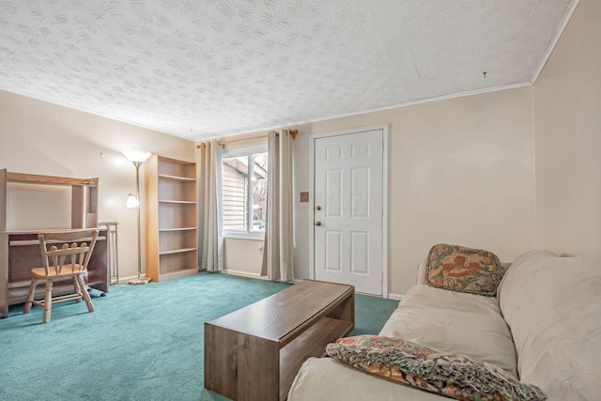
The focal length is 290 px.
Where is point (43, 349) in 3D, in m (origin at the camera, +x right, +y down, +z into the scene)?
(-1.87, 1.08, 2.07)

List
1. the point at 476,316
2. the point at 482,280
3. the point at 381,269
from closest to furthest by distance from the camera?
the point at 476,316, the point at 482,280, the point at 381,269

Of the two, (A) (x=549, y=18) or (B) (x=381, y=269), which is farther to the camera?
(B) (x=381, y=269)

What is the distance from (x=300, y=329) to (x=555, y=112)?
2.49m

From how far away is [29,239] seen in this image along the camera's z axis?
10.2 ft

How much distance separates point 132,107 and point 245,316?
312cm

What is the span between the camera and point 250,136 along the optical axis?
4.55 meters

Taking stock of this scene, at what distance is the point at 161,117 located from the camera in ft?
12.9

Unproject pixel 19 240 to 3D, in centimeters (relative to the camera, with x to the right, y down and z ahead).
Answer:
(-291, 42, 296)

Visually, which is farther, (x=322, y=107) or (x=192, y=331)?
(x=322, y=107)

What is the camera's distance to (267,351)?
141 cm

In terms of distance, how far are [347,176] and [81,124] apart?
3466mm

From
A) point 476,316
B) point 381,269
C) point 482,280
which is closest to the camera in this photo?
point 476,316

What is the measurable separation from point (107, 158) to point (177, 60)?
7.44 feet

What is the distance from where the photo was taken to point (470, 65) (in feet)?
8.18

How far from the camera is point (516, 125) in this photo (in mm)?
2855

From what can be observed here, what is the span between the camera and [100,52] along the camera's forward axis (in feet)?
7.53

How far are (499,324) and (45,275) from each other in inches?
141

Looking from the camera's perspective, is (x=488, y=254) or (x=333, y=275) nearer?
(x=488, y=254)

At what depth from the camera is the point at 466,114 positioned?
3.09 m

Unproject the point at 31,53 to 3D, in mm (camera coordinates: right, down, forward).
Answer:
(-2199, -1197, 2334)

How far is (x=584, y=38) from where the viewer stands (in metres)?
1.66

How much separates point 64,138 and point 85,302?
1.98 metres
